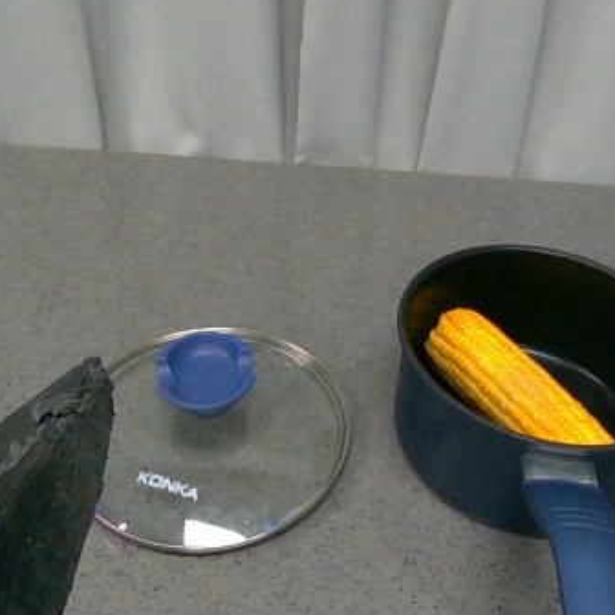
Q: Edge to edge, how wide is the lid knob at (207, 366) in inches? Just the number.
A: 2.1
